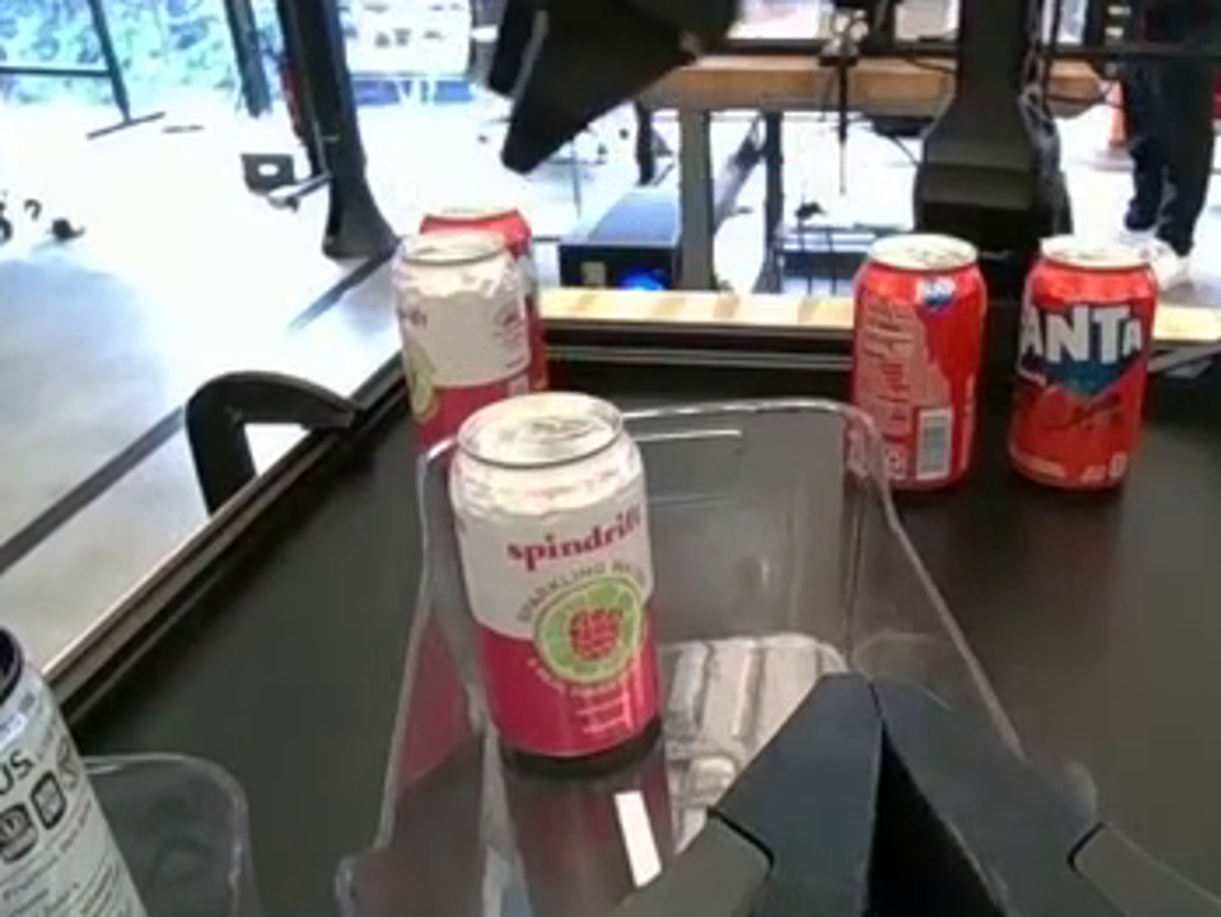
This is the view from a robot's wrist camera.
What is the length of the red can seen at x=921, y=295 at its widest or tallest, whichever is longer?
about 127 mm
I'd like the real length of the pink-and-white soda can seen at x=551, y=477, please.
about 131 mm
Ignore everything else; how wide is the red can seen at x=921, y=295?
about 61 mm
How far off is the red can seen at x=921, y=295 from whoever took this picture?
about 549 mm
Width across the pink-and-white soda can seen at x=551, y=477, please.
about 61 mm
